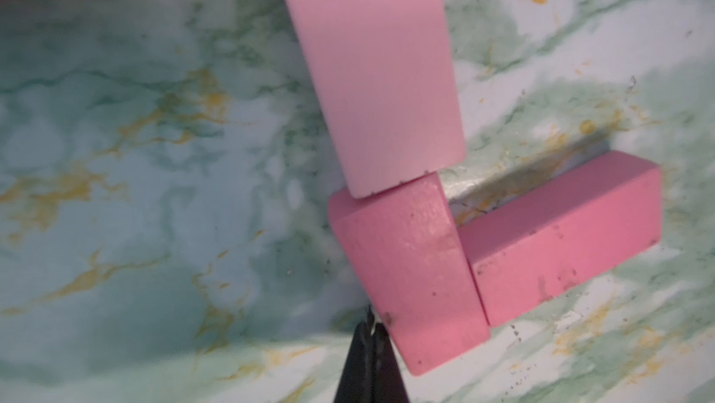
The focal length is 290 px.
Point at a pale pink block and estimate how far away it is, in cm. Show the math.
Position in the image: (564, 232)
Endpoints: (475, 278), (661, 184)
Apparent size = sqrt((661 - 475)^2 + (278 - 184)^2) = 208 px
Real size ≈ 6.3 cm
Depth = focal length * real size / apparent size = 290 * 6.3 / 208 = 8.8 cm
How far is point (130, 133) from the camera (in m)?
0.068
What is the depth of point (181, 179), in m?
0.074
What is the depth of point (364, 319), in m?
0.100
